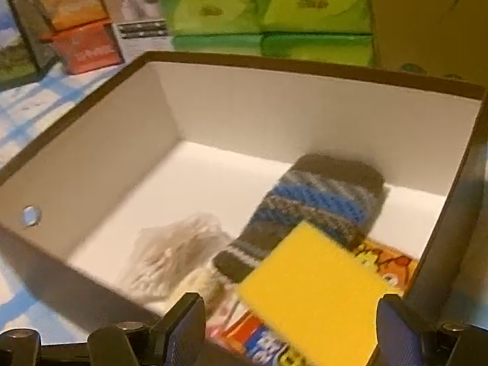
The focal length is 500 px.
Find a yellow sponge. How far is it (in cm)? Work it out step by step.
Location: (309, 290)
Edge pixels: (289, 343), (360, 262)
Size in pixels = sqrt((360 - 289)^2 + (343 - 262)^2) = 108 px
Real size ≈ 6.8 cm
Depth = focal length * real size / size in pixels = 500 * 6.8 / 108 = 31.5 cm
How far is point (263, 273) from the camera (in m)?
0.327
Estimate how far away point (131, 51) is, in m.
0.700
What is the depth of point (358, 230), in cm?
39.4
